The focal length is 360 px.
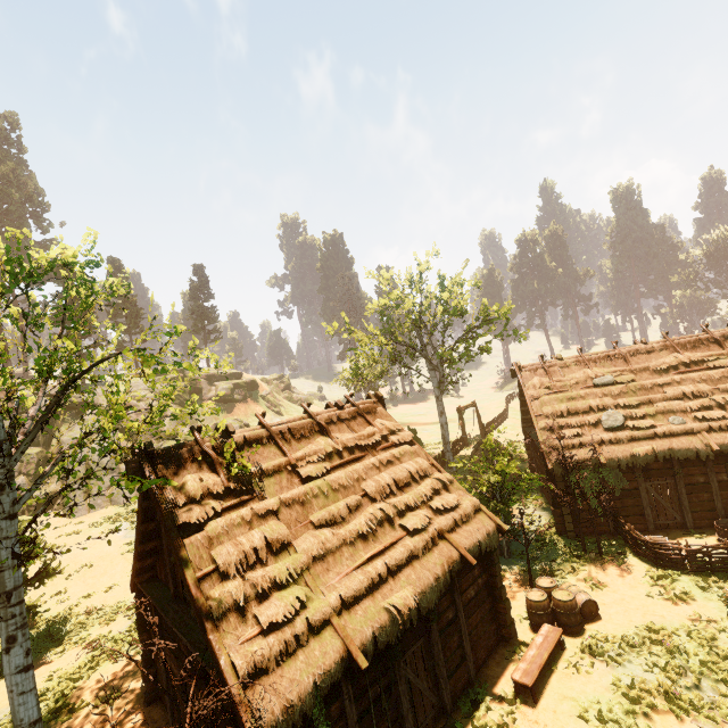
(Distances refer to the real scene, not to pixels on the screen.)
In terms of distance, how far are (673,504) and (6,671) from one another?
75.4ft

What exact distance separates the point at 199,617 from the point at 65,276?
850cm

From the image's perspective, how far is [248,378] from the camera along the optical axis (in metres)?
51.7

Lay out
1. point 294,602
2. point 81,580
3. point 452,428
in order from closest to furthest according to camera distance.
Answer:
point 294,602 → point 81,580 → point 452,428

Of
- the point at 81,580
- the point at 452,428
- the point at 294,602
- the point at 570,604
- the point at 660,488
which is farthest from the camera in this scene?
the point at 452,428

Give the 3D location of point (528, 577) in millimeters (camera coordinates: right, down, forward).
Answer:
(6481, 8409, 14352)

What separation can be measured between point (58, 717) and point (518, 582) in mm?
15972

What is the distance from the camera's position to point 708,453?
48.4 feet

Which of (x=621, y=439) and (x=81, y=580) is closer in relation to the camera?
(x=621, y=439)

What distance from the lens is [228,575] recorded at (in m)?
7.54

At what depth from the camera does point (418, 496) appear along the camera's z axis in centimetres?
1105

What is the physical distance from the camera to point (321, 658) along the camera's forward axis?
6.85 m

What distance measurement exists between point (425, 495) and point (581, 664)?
573 cm

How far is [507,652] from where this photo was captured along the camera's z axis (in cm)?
1070

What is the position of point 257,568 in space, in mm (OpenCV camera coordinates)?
(-2298, 4411, 7863)

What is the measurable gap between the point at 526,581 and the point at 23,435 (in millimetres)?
17254

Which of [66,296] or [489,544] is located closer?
[66,296]

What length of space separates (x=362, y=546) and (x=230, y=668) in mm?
3726

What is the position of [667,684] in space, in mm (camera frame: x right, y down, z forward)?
(7170, 7574, 8609)

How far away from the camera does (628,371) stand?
59.8 feet

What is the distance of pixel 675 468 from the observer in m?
15.4

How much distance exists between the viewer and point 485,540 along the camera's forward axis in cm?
1080
